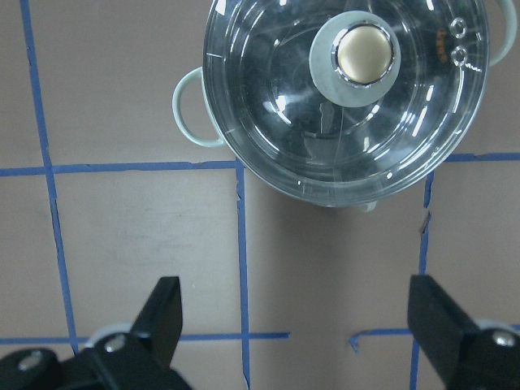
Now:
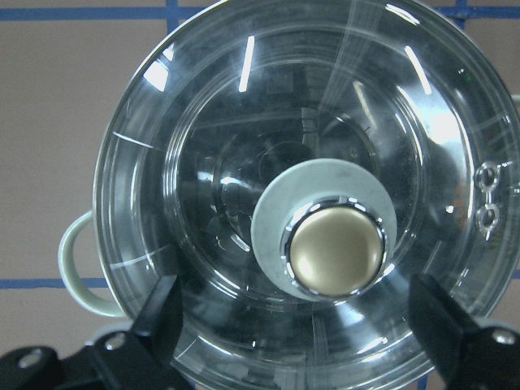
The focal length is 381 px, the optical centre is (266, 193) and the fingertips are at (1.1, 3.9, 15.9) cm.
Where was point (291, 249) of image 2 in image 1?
[338, 57]
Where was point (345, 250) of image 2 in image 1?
[371, 51]
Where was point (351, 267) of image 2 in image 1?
[374, 61]
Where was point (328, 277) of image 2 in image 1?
[362, 70]
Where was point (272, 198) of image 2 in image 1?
[322, 36]
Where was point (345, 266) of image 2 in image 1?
[371, 60]
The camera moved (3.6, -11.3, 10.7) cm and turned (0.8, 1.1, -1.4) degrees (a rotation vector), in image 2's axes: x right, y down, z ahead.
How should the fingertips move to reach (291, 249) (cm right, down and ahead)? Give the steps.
In image 1: (338, 57)
Lens distortion: small
With the camera's turn undone = (338, 57) rotated by (-0.8, -1.1, 1.4) degrees = (333, 65)
Shift in y = 65 - 249 = -184 px
Pixels from centre = 65 - 193 = -128 px
Depth = (focal length * move down - pixels from centre * move ahead) / shift = (381 * (-11.3) - (-128) * 10.7) / (-184) = (-4305.3 - (-1369.6)) / (-184) = -2935.7 / (-184) = 16.0 cm
Right of the camera = (x - centre x) * depth / focal length = (291 - 266) * 16.0 / 381 = 1.0 cm
Down from the camera = (y - centre y) * depth / focal length = (249 - 193) * 16.0 / 381 = 2.4 cm
Offset = (right, down, depth) - fingertips = (1.0, 2.4, 16.0) - (1.1, 3.9, 15.9) = (-0.1, -1.5, 0.1) cm
Is that point where the fingertips would close? maybe
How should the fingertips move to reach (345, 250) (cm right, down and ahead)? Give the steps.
In image 1: (371, 51)
Lens distortion: small
With the camera's turn undone = (371, 51) rotated by (-0.8, -1.1, 1.4) degrees = (366, 60)
Shift in y = 60 - 250 = -190 px
Pixels from centre = 60 - 193 = -133 px
Depth = (focal length * move down - pixels from centre * move ahead) / shift = (381 * (-11.3) - (-133) * 10.7) / (-190) = (-4305.3 - (-1423.1)) / (-190) = -2882.2 / (-190) = 15.2 cm
Right of the camera = (x - centre x) * depth / focal length = (345 - 266) * 15.2 / 381 = 3.2 cm
Down from the camera = (y - centre y) * depth / focal length = (250 - 193) * 15.2 / 381 = 2.3 cm
Offset = (right, down, depth) - fingertips = (3.2, 2.3, 15.2) - (1.1, 3.9, 15.9) = (2.1, -1.6, -0.7) cm
Is that point where the fingertips would close? maybe
